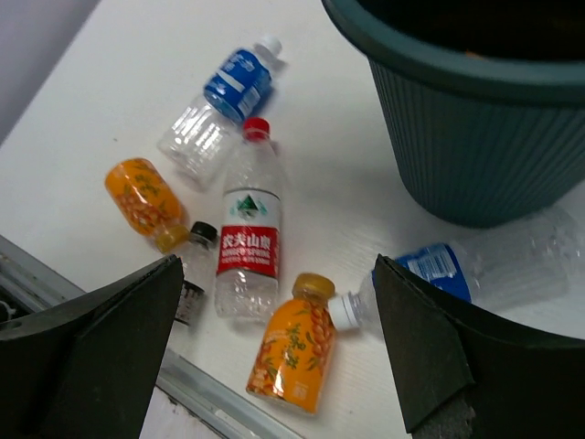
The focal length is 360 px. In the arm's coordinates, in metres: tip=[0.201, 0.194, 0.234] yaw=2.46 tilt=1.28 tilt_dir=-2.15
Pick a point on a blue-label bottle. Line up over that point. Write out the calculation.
Blue-label bottle: pixel (475, 270)
Where the gripper would land: (351, 319)
Gap right in the image ≈ 0.112 m
Gap up in the image ≈ 0.046 m
Image right, in the arm's axes = (cos(yaw), sin(yaw)) = (cos(2.46), sin(2.46)) = (-0.777, 0.630)
Image up, in the arm's axes = (-sin(yaw), cos(yaw)) = (-0.630, -0.777)
Move = gap right * image right + gap up * image up = 0.112 * (-0.777, 0.630) + 0.046 * (-0.630, -0.777) = (-0.116, 0.035) m
Goal = tip + move = (0.201, 0.194) + (-0.116, 0.035) = (0.085, 0.229) m
Distance to move = sqrt((-0.116)^2 + 0.035^2) = 0.121 m
Lined up to begin with (within 0.02 m)? 0.121 >= 0.02, so no
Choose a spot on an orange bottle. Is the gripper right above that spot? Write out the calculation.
Orange bottle: pixel (294, 345)
Where the gripper would land: (351, 319)
Gap right in the image ≈ -0.044 m
Gap up in the image ≈ -0.022 m
Image right, in the arm's axes = (cos(yaw), sin(yaw)) = (cos(2.46), sin(2.46)) = (-0.777, 0.630)
Image up, in the arm's axes = (-sin(yaw), cos(yaw)) = (-0.630, -0.777)
Move = gap right * image right + gap up * image up = -0.044 * (-0.777, 0.630) + (-0.022) * (-0.630, -0.777) = (0.048, -0.011) m
Goal = tip + move = (0.201, 0.194) + (0.048, -0.011) = (0.249, 0.183) m
Distance to move = sqrt(0.048^2 + (-0.011)^2) = 0.049 m
Lined up (within 0.02 m)? 0.049 >= 0.02, so no
